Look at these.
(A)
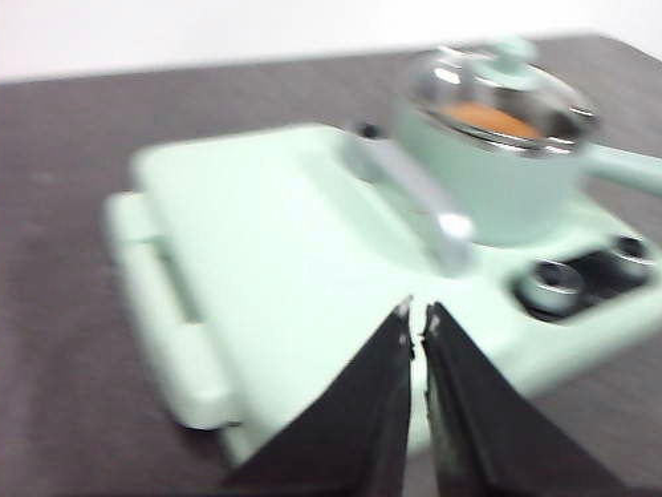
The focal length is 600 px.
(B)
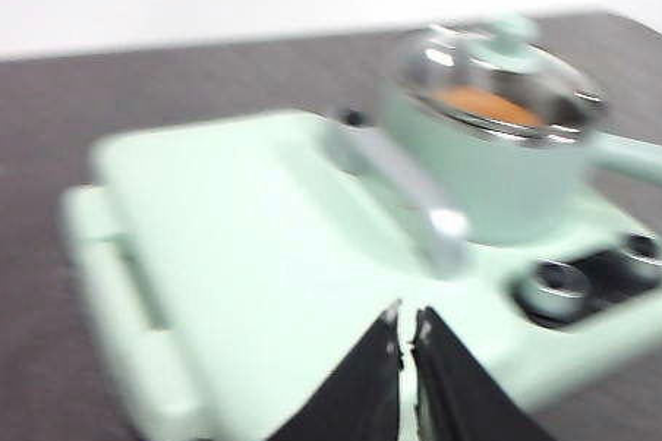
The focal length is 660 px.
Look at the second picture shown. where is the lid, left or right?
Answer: right
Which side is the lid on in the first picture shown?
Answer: right
